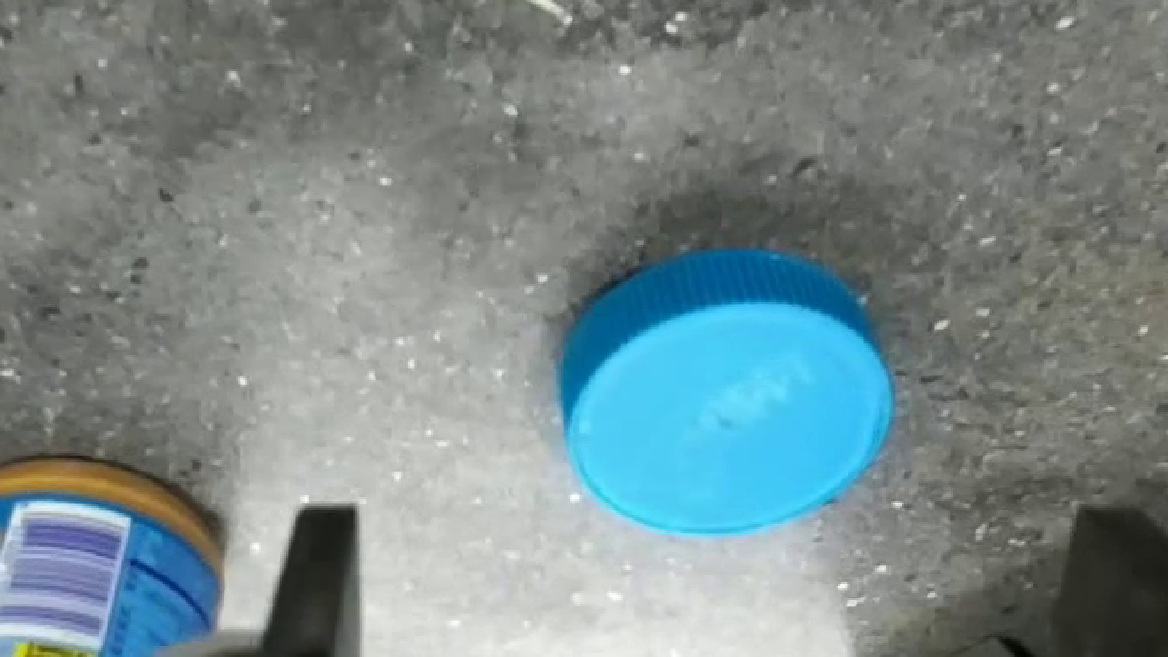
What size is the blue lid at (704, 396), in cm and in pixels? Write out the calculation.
Real span ≈ 6.7 cm
Endpoints: (566, 431), (877, 353)
Span in pixels = √((877 − 566)² + (431 − 353)²) = 321 px
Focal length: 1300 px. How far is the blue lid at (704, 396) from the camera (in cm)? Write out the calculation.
Distance from the camera = focal length × real span / span in pixels = 1300 × 6.7 / 321 = 27.1 cm
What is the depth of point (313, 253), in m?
0.272
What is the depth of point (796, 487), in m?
0.291
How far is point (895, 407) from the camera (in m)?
0.308
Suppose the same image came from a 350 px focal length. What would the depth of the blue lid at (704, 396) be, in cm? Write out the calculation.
Distance from the camera = focal length × real span / span in pixels = 350 × 6.7 / 321 = 7.3 cm
